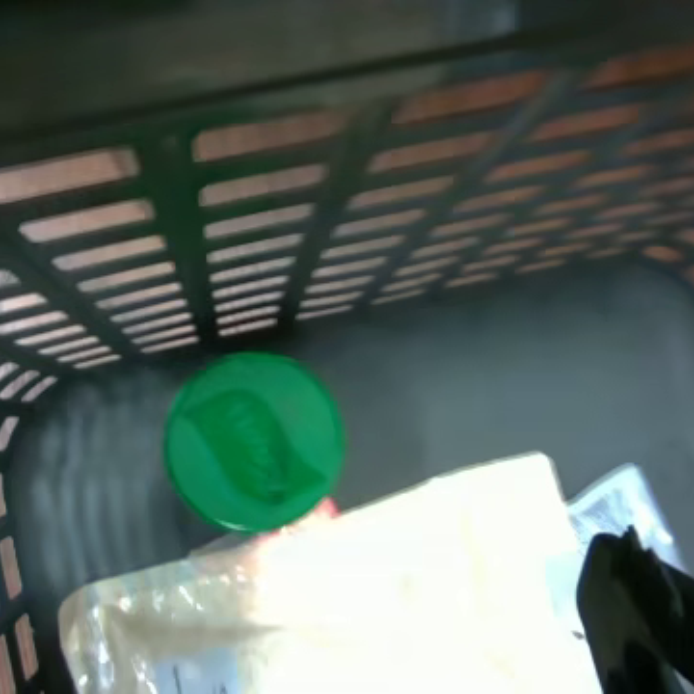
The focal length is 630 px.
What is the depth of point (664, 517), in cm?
31.5
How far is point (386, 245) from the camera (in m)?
0.199
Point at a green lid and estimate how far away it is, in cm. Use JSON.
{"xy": [253, 427], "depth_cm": 22.3}
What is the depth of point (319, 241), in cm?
18.0
